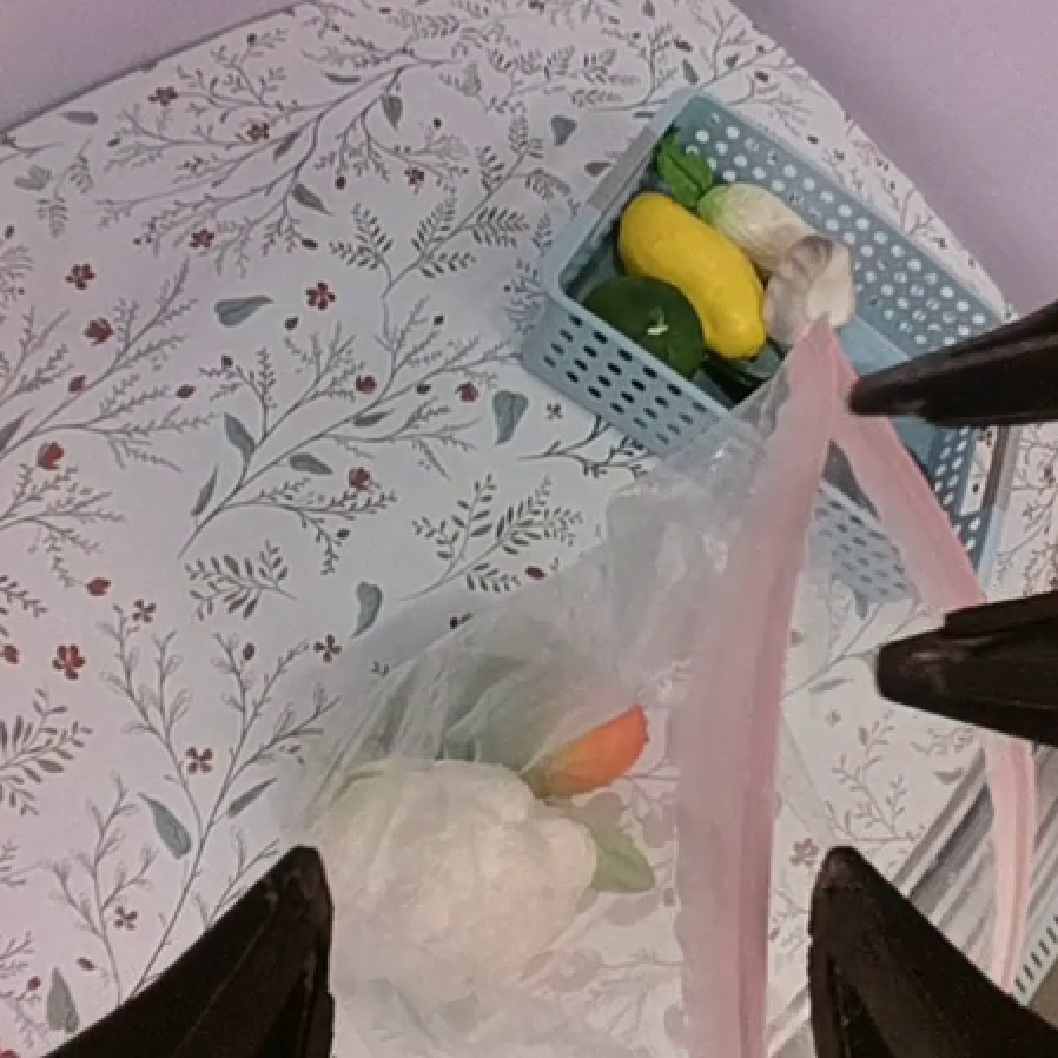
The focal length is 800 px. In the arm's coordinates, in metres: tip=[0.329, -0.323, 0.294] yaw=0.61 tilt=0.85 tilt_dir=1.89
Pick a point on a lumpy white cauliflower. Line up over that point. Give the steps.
Lumpy white cauliflower: pixel (439, 847)
Going straight down, the gripper lands at: (389, 810)
Error right in the image ≈ 0.019 m
Error up in the image ≈ -0.013 m
Image right, in the arm's axes = (cos(yaw), sin(yaw)) = (cos(0.61), sin(0.61)) = (0.820, 0.573)
Image up, in the arm's axes = (-sin(yaw), cos(yaw)) = (-0.573, 0.820)
Move = error right × image right + error up × image up = 0.019 × (0.820, 0.573) + (-0.013) × (-0.573, 0.820) = (0.023, 0.000) m
Target = tip + move = (0.329, -0.323) + (0.023, 0.000) = (0.352, -0.323) m
Distance to move = √(0.023² + 0.000²) = 0.023 m
Lined up already (within 0.02 m)? 0.023 ≥ 0.02, so no
